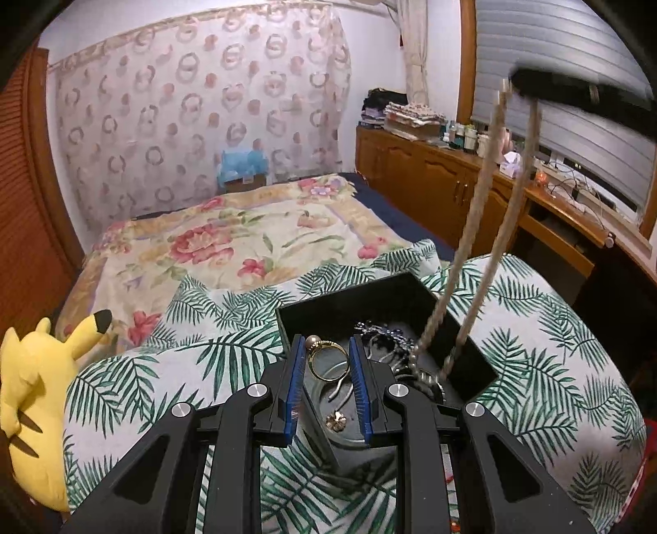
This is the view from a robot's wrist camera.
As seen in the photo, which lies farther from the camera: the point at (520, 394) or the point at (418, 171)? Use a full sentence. Between the point at (418, 171) and the point at (520, 394), the one that lies farther from the camera is the point at (418, 171).
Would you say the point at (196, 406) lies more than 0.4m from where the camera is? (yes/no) no
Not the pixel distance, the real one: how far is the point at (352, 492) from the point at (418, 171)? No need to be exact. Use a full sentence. Taking depth into account, the point at (352, 492) and the point at (418, 171) are 1.67m apart.
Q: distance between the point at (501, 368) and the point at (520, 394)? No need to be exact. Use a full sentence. The distance from the point at (501, 368) to the point at (520, 394) is 0.04m.
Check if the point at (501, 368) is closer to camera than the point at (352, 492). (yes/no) no
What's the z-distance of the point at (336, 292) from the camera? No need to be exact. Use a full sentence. Measured from the camera, the point at (336, 292) is 0.20m away.
